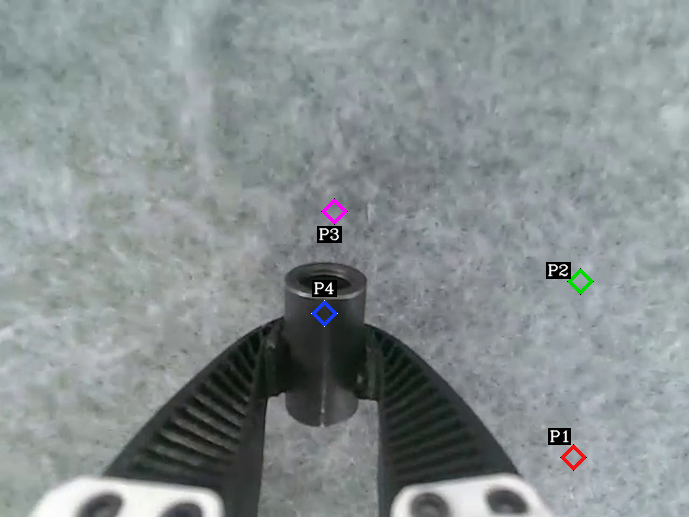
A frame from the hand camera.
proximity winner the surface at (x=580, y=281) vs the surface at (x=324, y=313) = The surface at (x=324, y=313)
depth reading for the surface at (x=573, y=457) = 6 inches
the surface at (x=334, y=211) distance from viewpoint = 5 inches
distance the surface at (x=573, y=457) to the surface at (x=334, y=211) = 4 inches
